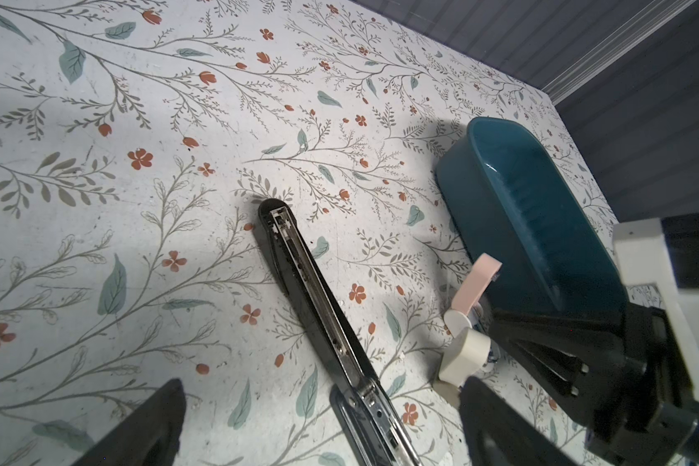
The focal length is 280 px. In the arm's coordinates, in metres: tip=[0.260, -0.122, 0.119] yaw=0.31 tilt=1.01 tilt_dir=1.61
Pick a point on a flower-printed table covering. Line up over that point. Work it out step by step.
Flower-printed table covering: pixel (126, 110)
Spot straight below the gripper: (253, 394)
Error right in the image: about -0.121 m
Error up in the image: about 0.184 m
Image right, in the arm's axes = (cos(yaw), sin(yaw)) = (cos(0.31), sin(0.31)) = (0.952, 0.305)
Image up, in the arm's axes = (-sin(yaw), cos(yaw)) = (-0.305, 0.952)
Move = error right * image right + error up * image up = -0.121 * (0.952, 0.305) + 0.184 * (-0.305, 0.952) = (-0.171, 0.138) m
New position = tip + move = (0.260, -0.122) + (-0.171, 0.138) = (0.089, 0.016) m
Distance to move = sqrt((-0.171)^2 + 0.138^2) = 0.220 m
Lined up to begin with (within 0.02 m)? 0.220 >= 0.02, so no
